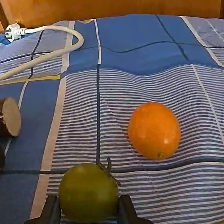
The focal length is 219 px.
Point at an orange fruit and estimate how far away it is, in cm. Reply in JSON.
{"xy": [154, 130], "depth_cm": 12.7}
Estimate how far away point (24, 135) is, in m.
0.176
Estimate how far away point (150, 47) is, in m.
0.221
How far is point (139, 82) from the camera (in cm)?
18.8
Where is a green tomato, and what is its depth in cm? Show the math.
Pixel: (88, 197)
Opposite edges: (59, 199), (119, 189)
Size in pixels = sqrt((119 - 59)^2 + (199 - 189)^2) = 61 px
Physical size: about 3.1 cm
Depth = focal length * physical size / size in pixels = 219 * 3.1 / 61 = 11.1 cm
